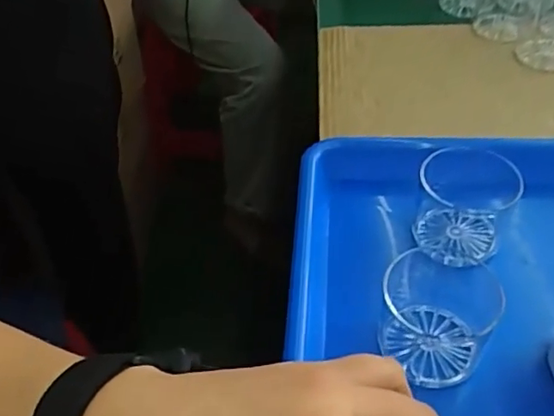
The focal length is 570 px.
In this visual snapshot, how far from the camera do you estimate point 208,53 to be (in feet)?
3.736

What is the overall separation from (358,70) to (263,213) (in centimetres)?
74.2

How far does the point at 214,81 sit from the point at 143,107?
169 mm

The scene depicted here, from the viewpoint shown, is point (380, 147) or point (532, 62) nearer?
point (380, 147)

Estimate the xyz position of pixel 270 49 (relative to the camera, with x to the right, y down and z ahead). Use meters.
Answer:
(-0.011, -0.295, 1.053)

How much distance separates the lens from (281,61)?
3.418 feet

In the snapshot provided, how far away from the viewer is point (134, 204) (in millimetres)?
1192

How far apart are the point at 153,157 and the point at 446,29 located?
2.310 ft

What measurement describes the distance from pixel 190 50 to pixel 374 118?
0.720m

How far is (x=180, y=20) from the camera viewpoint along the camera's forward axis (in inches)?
43.79

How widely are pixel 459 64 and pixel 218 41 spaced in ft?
2.159

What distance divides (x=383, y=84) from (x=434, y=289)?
0.239 metres

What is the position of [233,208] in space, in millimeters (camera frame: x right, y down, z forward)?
(-97, 1, 1247)

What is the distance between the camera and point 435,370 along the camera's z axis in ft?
1.065

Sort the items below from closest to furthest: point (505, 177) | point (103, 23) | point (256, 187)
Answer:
1. point (505, 177)
2. point (103, 23)
3. point (256, 187)

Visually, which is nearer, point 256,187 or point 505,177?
point 505,177

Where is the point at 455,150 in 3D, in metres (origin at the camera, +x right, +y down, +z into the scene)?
(0.123, -0.040, 0.398)

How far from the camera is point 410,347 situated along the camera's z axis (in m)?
0.329

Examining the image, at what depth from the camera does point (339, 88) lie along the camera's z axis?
535 millimetres

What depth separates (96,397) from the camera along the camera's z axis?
0.731ft

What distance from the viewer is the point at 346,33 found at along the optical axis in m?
0.580

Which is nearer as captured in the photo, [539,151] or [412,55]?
[539,151]

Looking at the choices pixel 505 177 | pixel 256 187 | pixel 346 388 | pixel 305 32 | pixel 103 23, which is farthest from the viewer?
pixel 256 187
